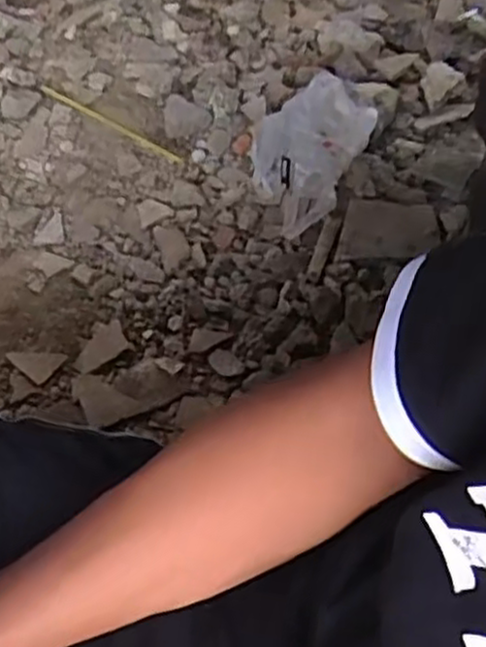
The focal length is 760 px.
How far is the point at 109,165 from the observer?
0.945m

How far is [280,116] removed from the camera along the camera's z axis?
0.839 m

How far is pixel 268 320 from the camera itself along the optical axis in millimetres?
805

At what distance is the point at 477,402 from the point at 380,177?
67.4 centimetres

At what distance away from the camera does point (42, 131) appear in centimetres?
99.4

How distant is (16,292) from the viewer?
33.34 inches

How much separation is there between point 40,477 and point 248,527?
6.48 inches

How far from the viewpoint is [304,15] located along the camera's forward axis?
3.593 feet

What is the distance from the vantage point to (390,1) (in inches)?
43.61

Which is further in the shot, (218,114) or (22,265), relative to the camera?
(218,114)

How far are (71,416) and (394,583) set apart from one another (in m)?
0.478

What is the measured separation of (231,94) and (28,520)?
692mm

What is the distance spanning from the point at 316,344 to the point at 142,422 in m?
0.195

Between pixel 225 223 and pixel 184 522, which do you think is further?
pixel 225 223

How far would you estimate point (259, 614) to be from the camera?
1.294ft

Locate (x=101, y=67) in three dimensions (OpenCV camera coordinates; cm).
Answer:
(-18.9, -34.2, 105.0)

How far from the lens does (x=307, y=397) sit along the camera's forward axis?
0.386m

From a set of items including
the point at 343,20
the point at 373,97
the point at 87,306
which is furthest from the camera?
the point at 343,20

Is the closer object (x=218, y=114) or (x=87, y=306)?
(x=87, y=306)

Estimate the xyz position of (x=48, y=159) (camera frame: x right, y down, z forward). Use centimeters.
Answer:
(-24.0, -20.2, 96.0)

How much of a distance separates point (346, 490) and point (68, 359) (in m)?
0.466

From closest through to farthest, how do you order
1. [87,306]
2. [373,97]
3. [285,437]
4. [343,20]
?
[285,437]
[87,306]
[373,97]
[343,20]

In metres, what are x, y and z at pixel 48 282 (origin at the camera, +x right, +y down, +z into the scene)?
(-0.216, -0.045, 0.852)
